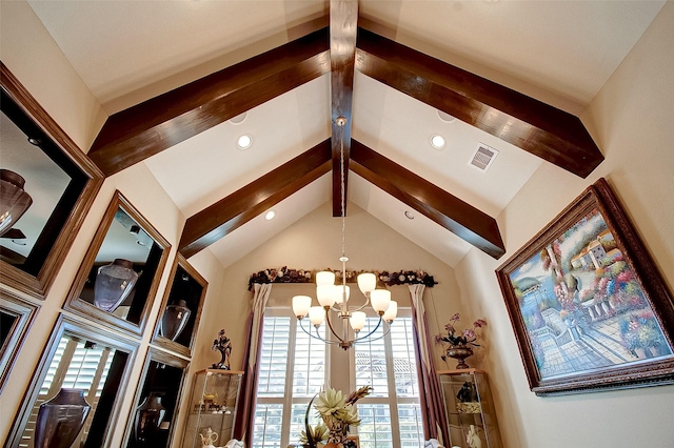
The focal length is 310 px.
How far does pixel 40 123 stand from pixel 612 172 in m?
3.39

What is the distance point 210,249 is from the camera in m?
4.16

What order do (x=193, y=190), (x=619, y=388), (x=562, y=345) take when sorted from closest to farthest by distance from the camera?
(x=619, y=388) → (x=562, y=345) → (x=193, y=190)

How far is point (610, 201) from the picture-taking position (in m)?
1.92

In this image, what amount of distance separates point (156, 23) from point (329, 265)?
3523 mm

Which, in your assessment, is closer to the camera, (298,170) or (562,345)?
(562,345)

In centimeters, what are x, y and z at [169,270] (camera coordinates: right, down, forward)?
(-175, 49, 319)

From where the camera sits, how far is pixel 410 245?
16.1 feet

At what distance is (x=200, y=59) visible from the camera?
2.35 meters

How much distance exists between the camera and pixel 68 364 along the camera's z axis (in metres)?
2.62

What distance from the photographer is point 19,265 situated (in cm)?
174

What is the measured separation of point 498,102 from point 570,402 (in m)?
2.35

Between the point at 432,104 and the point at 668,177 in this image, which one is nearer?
the point at 668,177

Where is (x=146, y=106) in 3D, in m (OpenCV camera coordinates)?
(-1.42, -0.88, 2.29)

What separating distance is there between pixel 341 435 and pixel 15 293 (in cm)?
215

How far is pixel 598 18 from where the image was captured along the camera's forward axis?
1.77 m

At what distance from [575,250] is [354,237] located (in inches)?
123

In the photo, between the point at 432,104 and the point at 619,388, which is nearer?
the point at 619,388

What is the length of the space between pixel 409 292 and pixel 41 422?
3.88 m

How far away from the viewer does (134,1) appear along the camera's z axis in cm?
183

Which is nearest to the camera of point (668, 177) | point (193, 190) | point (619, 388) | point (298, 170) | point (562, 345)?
point (668, 177)

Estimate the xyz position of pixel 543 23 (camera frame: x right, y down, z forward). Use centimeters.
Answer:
(129, -125, 192)

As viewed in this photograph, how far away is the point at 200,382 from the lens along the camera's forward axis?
369 centimetres
